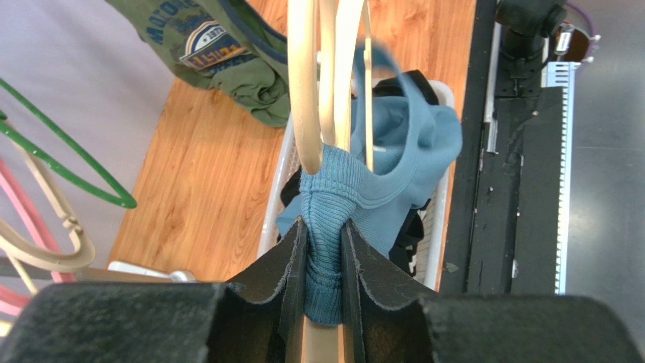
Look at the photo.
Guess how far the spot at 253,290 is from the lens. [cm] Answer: 7.1 centimeters
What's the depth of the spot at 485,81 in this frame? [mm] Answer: 596 millimeters
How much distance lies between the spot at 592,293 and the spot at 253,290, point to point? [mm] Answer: 556 millimeters
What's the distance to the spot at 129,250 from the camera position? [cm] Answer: 72.3 centimeters
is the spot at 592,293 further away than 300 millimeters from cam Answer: yes
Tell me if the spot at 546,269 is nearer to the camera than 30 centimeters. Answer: no
